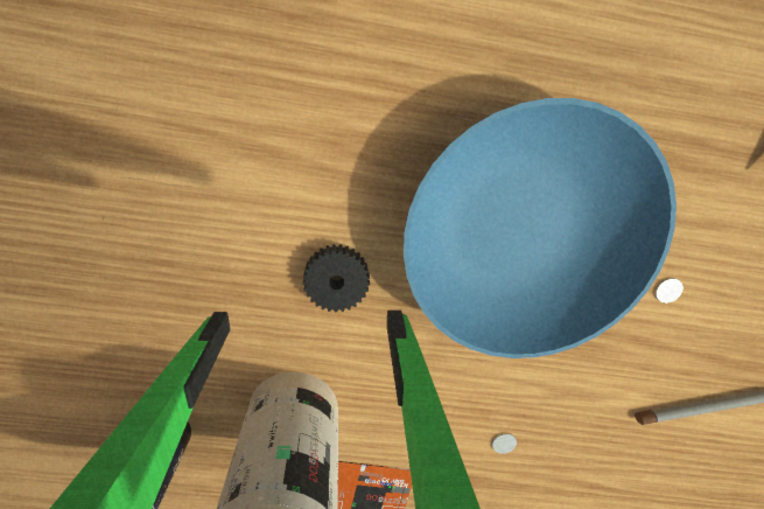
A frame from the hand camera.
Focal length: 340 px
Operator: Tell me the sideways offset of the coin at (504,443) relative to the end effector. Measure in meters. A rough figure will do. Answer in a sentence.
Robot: Laterally, the coin at (504,443) lies away from the gripper tips by 0.14 m to the right.
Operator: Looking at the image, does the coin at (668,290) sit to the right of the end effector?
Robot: yes
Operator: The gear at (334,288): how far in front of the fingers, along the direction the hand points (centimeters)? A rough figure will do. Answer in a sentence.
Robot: The gripper's remaining advance to be level with the gear at (334,288) is 8 cm.
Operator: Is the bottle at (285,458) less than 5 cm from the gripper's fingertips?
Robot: no
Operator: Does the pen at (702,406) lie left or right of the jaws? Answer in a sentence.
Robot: In the photo, the pen at (702,406) is found to the right of the gripper.
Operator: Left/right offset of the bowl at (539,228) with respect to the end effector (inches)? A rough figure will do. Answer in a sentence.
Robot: To be in line with the bowl at (539,228), the fingertips should slide 6 in to the right.
